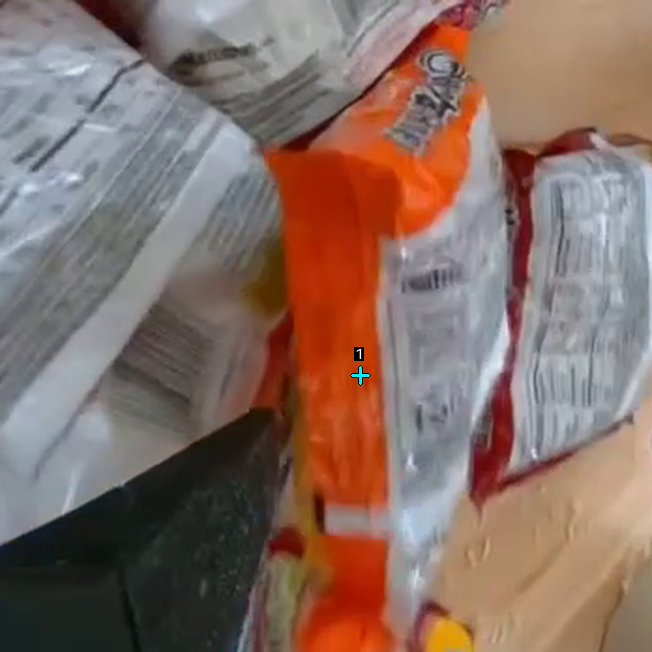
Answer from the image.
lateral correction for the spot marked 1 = Left
